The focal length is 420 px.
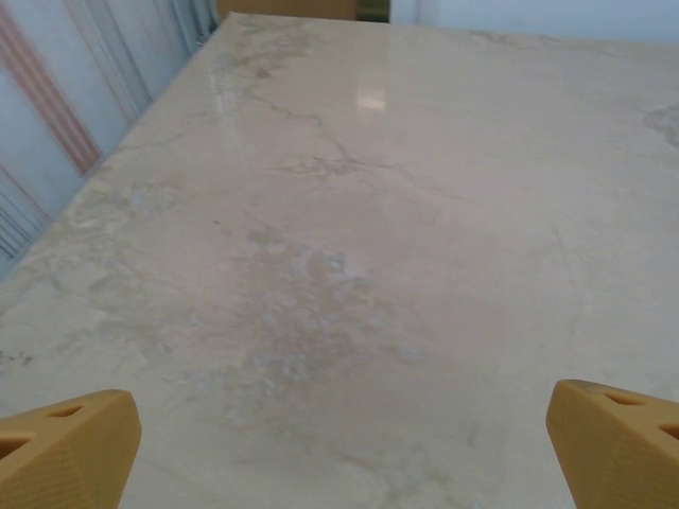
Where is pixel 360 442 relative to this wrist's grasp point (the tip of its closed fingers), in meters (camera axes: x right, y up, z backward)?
(0.012, -0.063, -0.117)

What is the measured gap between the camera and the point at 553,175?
1.051 ft

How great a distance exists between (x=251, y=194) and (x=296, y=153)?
0.057 m

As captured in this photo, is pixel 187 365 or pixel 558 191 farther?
pixel 558 191

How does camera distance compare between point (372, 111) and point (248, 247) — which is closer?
point (248, 247)

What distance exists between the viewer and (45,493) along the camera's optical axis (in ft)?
0.219

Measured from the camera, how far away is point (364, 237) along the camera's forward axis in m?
0.291

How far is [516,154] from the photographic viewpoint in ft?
1.108

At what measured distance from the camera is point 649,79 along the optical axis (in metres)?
0.393

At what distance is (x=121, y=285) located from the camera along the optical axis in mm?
276

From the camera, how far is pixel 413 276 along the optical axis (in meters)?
0.270

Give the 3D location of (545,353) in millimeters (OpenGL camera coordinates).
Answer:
(120, -58, -235)

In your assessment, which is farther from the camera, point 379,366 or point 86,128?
point 86,128

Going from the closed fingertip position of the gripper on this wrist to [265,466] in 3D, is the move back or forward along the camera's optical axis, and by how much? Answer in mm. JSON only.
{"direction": "forward", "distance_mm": 112}

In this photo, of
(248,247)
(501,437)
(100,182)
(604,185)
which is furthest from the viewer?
(100,182)

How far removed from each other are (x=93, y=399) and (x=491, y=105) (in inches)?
15.33

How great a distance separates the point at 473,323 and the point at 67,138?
1.279ft

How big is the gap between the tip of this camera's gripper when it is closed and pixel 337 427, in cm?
13.5

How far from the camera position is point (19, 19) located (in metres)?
0.325

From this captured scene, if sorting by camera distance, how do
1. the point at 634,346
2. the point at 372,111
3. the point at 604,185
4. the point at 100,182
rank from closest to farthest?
the point at 634,346 → the point at 604,185 → the point at 100,182 → the point at 372,111

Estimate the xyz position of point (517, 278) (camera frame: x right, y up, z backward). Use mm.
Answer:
(117, -17, -266)

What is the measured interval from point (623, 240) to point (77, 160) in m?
0.469

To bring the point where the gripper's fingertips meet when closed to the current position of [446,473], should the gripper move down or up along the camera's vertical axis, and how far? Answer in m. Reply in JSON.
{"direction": "down", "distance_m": 0.074}

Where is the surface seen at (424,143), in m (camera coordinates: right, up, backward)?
(0.076, 0.092, -0.350)

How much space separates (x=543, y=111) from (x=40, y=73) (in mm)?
440

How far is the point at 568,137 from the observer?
0.348 metres

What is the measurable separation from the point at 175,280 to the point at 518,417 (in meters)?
0.222
